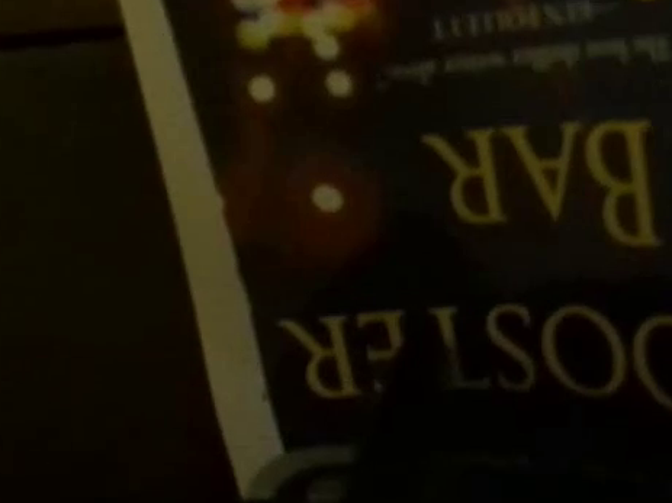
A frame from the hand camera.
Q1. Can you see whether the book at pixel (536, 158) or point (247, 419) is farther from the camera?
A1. point (247, 419)

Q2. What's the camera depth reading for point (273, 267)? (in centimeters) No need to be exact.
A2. 16

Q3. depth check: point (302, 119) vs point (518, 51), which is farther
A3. point (302, 119)

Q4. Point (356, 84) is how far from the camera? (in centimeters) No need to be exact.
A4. 15

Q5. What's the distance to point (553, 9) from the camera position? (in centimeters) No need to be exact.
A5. 13

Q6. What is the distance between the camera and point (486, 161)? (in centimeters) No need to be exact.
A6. 14

